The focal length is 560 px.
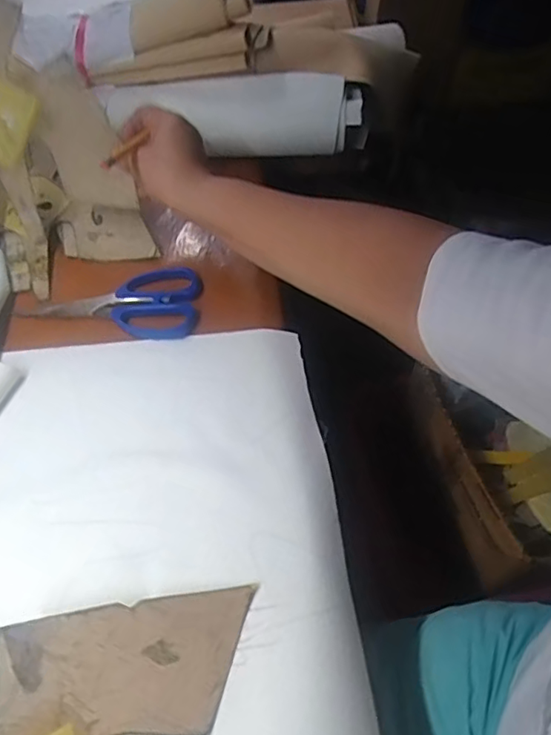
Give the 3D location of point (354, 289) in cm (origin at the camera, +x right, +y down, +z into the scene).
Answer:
(5.6, -5.5, 39.6)

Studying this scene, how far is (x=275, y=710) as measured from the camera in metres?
0.333

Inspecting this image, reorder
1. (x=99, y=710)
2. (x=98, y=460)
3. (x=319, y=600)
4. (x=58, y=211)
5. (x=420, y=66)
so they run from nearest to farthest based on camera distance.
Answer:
1. (x=99, y=710)
2. (x=319, y=600)
3. (x=98, y=460)
4. (x=58, y=211)
5. (x=420, y=66)

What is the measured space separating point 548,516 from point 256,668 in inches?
19.49

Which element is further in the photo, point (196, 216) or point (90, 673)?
point (196, 216)

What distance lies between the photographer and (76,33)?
0.607 meters

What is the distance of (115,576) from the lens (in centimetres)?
38.2

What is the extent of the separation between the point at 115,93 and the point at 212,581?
0.507 meters

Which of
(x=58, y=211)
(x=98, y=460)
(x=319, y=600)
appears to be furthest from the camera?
(x=58, y=211)

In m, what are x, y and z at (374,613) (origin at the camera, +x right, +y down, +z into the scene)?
(0.132, 0.328, 0.738)

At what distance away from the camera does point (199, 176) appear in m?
0.452

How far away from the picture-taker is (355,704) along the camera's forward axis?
34.0cm

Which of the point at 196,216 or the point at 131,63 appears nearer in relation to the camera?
the point at 196,216

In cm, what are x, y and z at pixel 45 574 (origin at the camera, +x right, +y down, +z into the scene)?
(-15.8, 14.3, 38.2)

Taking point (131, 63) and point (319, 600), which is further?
point (131, 63)

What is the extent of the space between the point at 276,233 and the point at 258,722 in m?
0.325

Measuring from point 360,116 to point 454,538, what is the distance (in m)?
0.535

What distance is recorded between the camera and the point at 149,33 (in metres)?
0.577

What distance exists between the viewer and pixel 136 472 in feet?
1.401

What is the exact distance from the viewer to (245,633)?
14.02 inches

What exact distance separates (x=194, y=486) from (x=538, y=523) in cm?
49.9

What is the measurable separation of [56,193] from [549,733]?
0.586 m

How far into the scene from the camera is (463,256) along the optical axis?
13.17 inches
